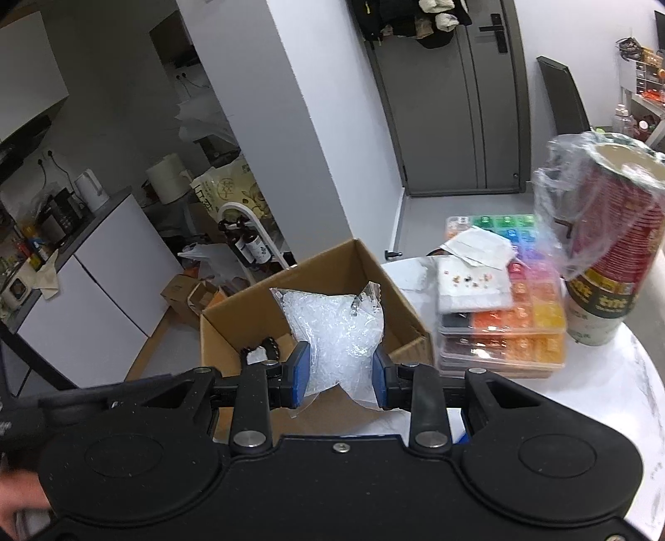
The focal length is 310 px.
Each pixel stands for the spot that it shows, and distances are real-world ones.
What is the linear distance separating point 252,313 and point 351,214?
0.694m

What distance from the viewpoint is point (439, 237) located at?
1.529 metres

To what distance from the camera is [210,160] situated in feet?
6.111

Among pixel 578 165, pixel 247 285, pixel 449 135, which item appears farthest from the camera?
pixel 449 135

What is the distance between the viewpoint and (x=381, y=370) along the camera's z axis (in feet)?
0.346

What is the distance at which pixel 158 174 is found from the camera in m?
1.488

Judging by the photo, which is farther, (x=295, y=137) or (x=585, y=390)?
(x=295, y=137)

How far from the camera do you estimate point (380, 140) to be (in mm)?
1403

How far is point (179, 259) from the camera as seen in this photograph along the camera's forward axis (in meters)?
1.732

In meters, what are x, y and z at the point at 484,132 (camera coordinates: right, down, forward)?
(0.776, -0.775, 1.431)

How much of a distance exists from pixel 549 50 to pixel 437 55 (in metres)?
0.605

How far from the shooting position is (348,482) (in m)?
0.046

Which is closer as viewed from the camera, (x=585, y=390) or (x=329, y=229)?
(x=585, y=390)

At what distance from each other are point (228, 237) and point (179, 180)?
2.756 ft

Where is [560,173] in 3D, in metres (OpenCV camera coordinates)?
(0.191, -0.088, 0.210)

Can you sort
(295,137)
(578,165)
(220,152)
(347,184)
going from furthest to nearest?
(220,152), (347,184), (295,137), (578,165)

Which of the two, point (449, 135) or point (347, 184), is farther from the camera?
point (449, 135)

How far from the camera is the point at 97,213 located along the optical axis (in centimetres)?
129.2

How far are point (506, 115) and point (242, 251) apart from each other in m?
1.463

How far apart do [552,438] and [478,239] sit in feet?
1.057

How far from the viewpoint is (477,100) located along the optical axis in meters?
1.315

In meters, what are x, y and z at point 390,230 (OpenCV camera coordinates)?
(0.239, -0.217, 1.487)

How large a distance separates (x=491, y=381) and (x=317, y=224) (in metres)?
0.939
